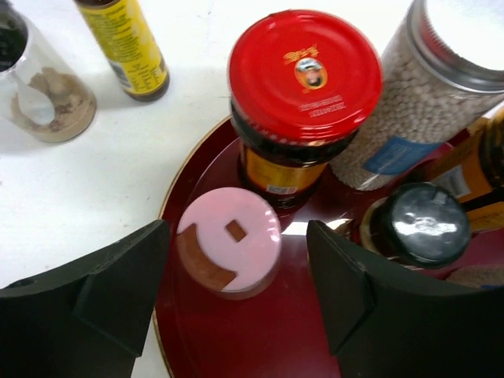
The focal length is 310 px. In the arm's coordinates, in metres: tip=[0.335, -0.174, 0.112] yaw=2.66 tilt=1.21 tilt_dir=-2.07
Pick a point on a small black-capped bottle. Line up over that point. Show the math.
Small black-capped bottle: at (415, 223)
Spot straight below the gripper: (236, 227)
Offset right in the picture ~ 0.081 m
Offset up in the picture ~ 0.000 m
Picture right, in the arm's axes = (cos(yaw), sin(yaw)) = (cos(2.66), sin(2.66)) = (-0.886, 0.463)
Picture up, in the arm's axes = (-sin(yaw), cos(yaw)) = (-0.463, -0.886)
Move = offset right * picture right + offset up * picture up = 0.081 * (-0.886, 0.463) + 0.000 * (-0.463, -0.886) = (-0.072, 0.038) m
New position = tip + move = (0.335, -0.174) + (-0.072, 0.038) = (0.263, -0.136) m
Length of the move = sqrt((-0.072)**2 + 0.038**2) = 0.081 m
Already lined up (within 0.02 m)? 0.081 >= 0.02, so no
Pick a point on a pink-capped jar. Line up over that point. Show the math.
Pink-capped jar: at (229, 240)
Spot straight below the gripper: (236, 227)
Offset right in the picture ~ -0.003 m
Offset up in the picture ~ -0.009 m
Picture right, in the arm's axes = (cos(yaw), sin(yaw)) = (cos(2.66), sin(2.66)) = (-0.886, 0.463)
Picture up, in the arm's axes = (-sin(yaw), cos(yaw)) = (-0.463, -0.886)
Move = offset right * picture right + offset up * picture up = -0.003 * (-0.886, 0.463) + (-0.009) * (-0.463, -0.886) = (0.007, 0.007) m
New position = tip + move = (0.335, -0.174) + (0.007, 0.007) = (0.342, -0.167) m
Length of the move = sqrt(0.007**2 + 0.007**2) = 0.010 m
Already lined up (within 0.02 m)? 0.010 < 0.02, so yes
